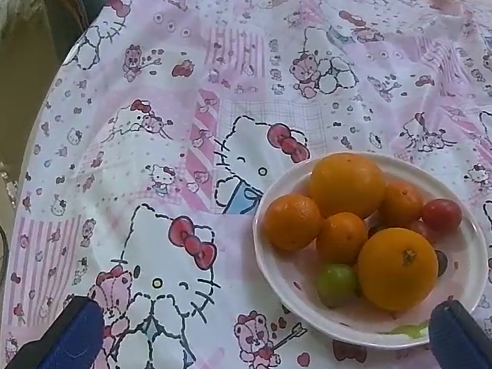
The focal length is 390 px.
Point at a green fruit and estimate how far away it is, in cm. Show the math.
Position in the image: (337, 285)
Edges: (318, 291), (356, 278)
Apparent size = sqrt((356 - 318)**2 + (291 - 278)**2) = 40 px
True size ~ 2.9 cm
Distance = focal length * true size / apparent size = 390 * 2.9 / 40 = 28.3 cm
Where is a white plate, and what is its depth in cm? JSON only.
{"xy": [361, 324], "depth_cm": 26.0}
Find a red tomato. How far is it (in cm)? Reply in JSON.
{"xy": [441, 215], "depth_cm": 30.3}
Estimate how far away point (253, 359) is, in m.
0.242
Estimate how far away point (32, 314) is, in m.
0.272
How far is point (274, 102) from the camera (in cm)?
43.1
